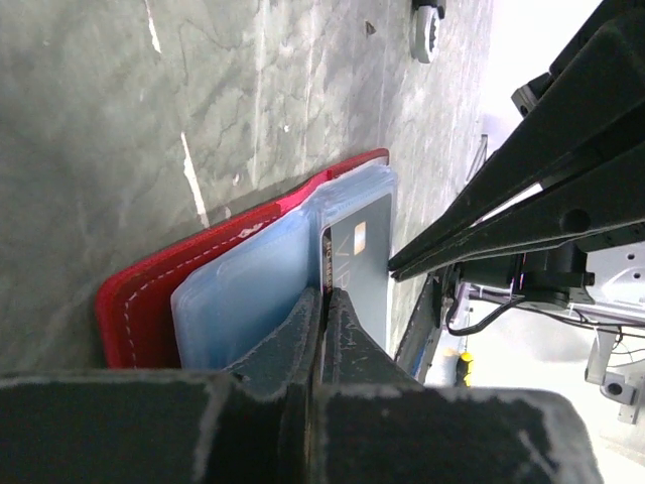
Judging by depth only, is point (484, 225) nearer to the viewer than point (72, 185)?
no
Of point (462, 249) and point (26, 291), which is a longer way from the camera?
point (462, 249)
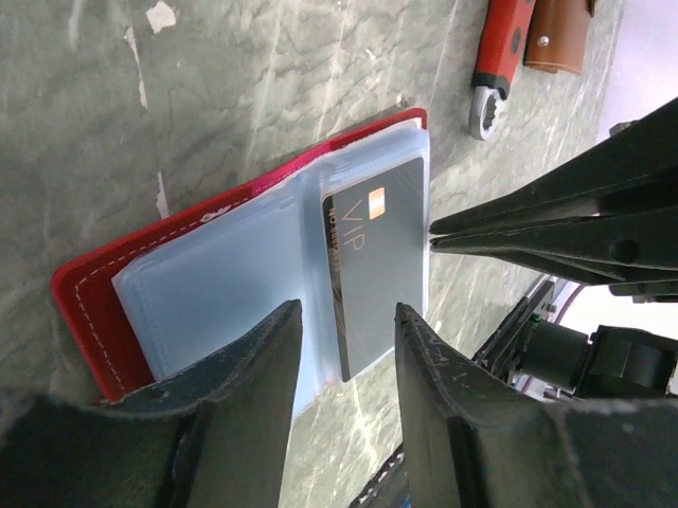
Judging by depth only, is point (413, 242) nearer to the viewer than point (507, 61)?
yes
Of point (295, 152) and point (246, 60), which is a longer way from the camera?
point (295, 152)
